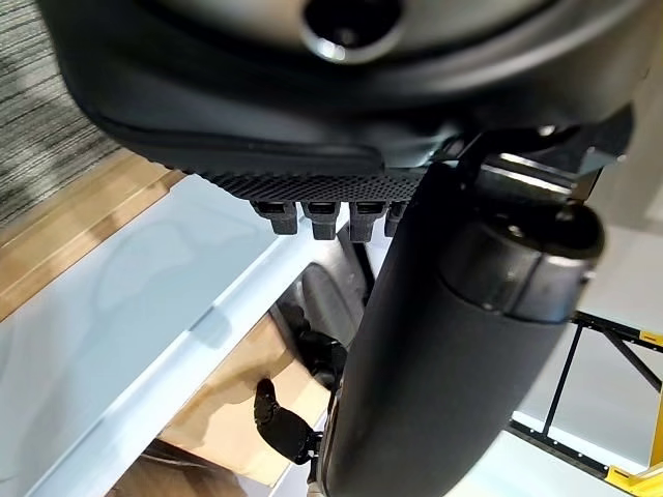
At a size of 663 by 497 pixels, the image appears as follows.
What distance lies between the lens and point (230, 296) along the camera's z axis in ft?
0.718

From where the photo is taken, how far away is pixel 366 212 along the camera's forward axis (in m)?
0.131

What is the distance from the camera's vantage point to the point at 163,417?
0.633 ft

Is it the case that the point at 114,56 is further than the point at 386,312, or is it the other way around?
the point at 386,312

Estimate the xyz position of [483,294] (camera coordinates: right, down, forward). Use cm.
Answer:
(2.3, 0.6, 5.2)

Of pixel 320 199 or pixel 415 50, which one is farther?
pixel 320 199

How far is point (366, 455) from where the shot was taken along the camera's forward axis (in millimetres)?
76

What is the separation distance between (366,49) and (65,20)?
0.037 m

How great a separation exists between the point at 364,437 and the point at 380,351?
2.4cm

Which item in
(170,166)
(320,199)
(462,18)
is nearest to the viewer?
(462,18)

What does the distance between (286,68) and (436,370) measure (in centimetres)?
5.6

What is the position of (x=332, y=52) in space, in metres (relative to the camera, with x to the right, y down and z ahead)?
(-0.002, -0.026, 0.040)

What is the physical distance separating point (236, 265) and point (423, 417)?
0.197 meters

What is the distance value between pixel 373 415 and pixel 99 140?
28.43 inches

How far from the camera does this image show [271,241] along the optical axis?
0.789 ft

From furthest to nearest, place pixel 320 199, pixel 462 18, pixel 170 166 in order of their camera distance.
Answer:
1. pixel 320 199
2. pixel 170 166
3. pixel 462 18

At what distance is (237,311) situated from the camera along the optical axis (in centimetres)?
21.8

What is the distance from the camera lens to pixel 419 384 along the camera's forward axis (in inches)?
2.46

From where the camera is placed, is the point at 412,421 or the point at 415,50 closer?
the point at 415,50

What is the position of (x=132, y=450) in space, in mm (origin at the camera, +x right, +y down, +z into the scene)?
(-124, 111, 184)

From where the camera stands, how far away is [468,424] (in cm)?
6.5

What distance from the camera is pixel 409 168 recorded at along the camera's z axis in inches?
2.54

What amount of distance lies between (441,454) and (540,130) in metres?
0.067
